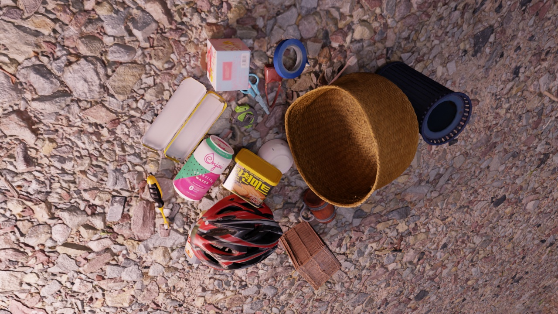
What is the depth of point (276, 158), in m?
1.090
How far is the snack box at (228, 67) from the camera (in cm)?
90.0
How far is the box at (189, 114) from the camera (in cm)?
98.0
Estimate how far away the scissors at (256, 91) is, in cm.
101.6
